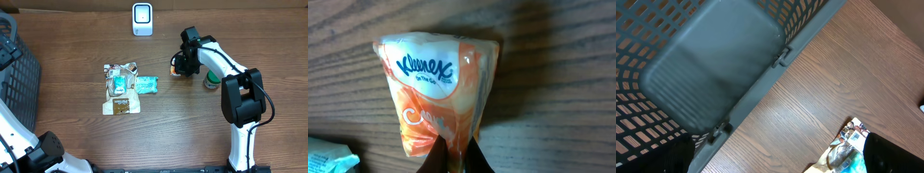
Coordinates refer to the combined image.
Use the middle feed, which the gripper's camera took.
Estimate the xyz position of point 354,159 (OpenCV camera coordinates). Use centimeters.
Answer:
(-8.7, 6.0, 12.7)

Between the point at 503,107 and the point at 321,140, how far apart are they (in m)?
0.183

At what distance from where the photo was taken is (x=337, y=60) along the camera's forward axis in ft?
0.375

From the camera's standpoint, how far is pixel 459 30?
0.082 m

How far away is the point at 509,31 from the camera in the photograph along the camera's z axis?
3.01 inches

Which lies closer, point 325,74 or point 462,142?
point 462,142

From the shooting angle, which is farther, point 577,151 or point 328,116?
point 328,116

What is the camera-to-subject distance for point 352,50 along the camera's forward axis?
0.107 metres

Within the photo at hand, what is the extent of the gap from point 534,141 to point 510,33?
66mm

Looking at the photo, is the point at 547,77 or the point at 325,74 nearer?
the point at 547,77

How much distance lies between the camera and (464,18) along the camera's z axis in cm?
7.9

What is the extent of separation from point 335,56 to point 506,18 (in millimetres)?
120

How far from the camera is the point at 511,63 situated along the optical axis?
0.082 metres

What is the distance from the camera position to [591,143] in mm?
86

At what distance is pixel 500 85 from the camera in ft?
0.288

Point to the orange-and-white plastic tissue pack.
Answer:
(438, 82)

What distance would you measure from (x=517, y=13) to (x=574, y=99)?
53 millimetres

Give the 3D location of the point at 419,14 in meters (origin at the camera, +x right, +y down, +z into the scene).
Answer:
(-0.023, -0.039, 0.085)
